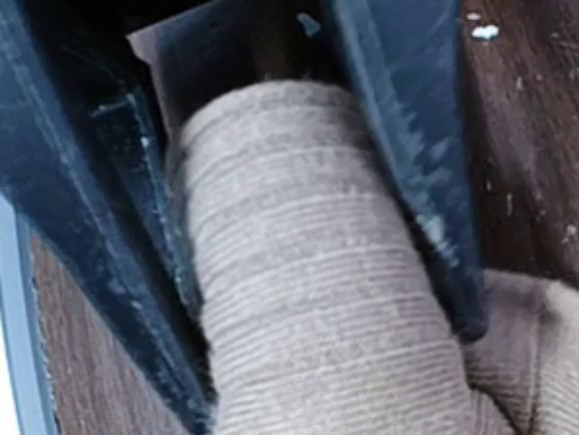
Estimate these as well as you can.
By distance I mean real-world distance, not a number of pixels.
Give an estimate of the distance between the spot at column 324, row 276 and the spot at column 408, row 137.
1.9 centimeters
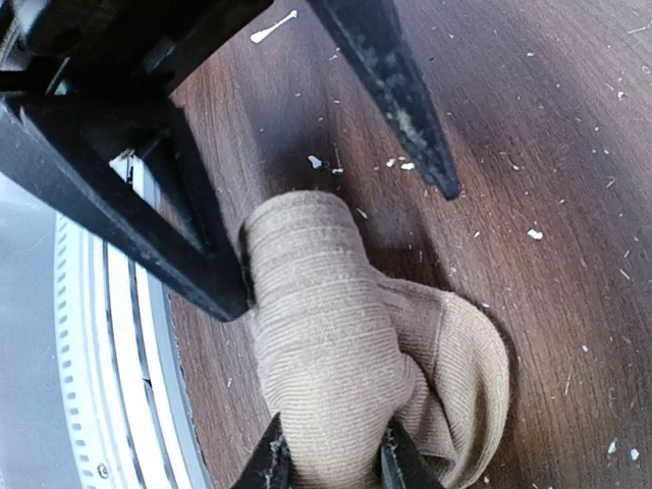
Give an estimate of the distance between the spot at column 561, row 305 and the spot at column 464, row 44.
10.7 centimeters
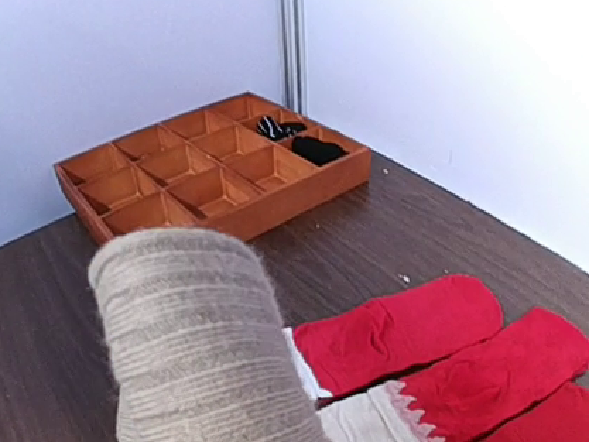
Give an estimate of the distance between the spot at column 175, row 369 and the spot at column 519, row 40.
54.1 centimeters
